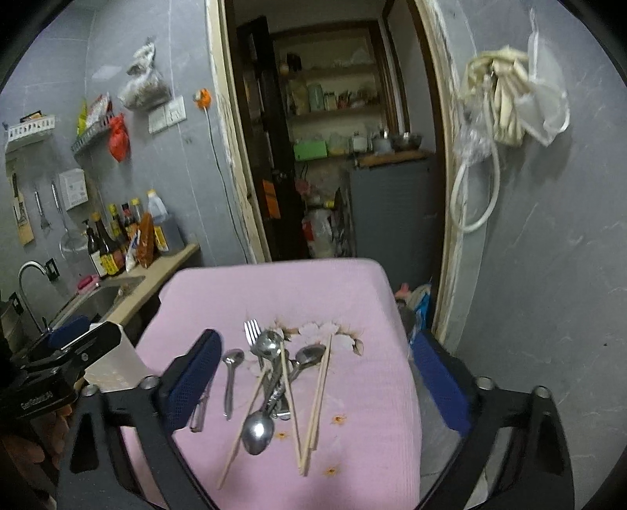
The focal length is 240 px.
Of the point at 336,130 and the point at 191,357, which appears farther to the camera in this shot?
the point at 336,130

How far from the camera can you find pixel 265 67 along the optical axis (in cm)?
115.1

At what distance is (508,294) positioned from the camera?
1.870ft

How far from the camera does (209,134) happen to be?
2.125 feet

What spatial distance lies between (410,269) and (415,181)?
47.8cm

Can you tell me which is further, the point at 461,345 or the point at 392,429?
the point at 461,345

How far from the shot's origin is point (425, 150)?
1.030 m

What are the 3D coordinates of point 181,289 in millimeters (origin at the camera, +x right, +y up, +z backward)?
(-311, -57, -498)

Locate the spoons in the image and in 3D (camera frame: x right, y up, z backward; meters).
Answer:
(257, 430), at (-0.068, -0.194, -0.229)

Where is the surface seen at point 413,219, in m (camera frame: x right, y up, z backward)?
(0.488, 0.226, -1.109)

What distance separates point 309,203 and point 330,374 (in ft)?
5.896

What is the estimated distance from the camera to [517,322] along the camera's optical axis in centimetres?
51.0

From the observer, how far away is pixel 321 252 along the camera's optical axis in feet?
5.844

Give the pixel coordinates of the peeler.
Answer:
[200, 412]

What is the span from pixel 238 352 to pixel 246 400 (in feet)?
0.319

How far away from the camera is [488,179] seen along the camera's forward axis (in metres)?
0.587

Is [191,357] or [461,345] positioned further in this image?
[461,345]

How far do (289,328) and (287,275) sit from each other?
0.149 m

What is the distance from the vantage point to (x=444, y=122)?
1.947ft
